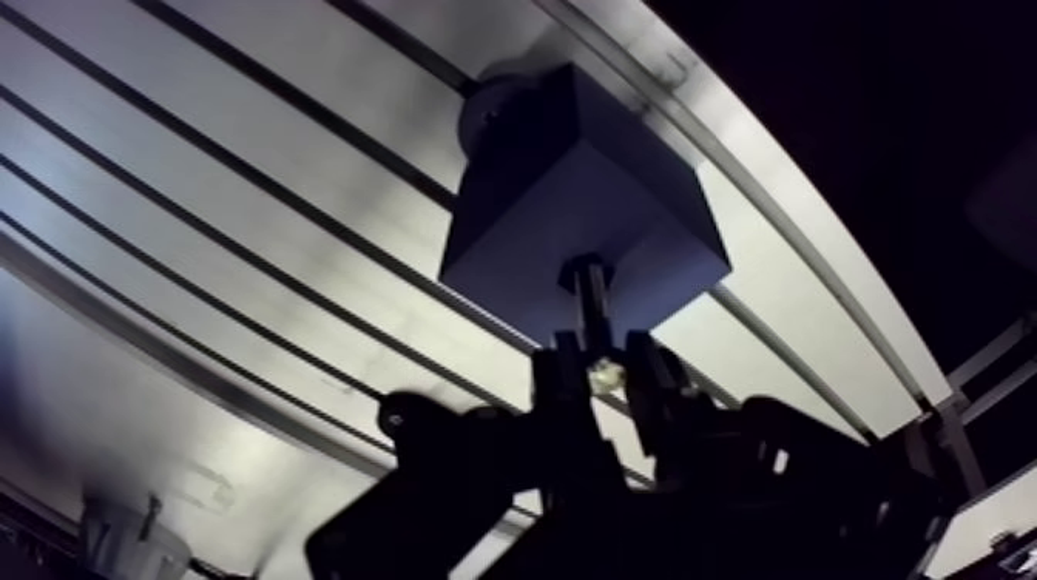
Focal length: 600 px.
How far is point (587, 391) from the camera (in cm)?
14.2
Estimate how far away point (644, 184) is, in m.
0.180
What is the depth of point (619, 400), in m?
0.362
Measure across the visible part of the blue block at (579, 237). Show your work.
Real span: about 10.1 cm
Endpoints: (479, 141), (663, 318)
Span in the image = sqrt((663 - 479)^2 + (318 - 141)^2) = 255 px
